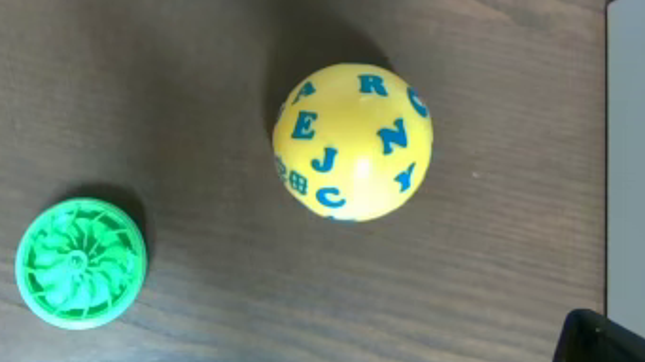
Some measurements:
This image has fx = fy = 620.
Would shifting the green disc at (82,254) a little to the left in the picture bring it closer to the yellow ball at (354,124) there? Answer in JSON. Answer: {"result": "no"}
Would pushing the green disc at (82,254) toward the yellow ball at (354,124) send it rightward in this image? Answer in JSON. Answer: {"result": "yes"}
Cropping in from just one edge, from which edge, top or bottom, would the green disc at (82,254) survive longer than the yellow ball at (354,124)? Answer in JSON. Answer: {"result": "top"}
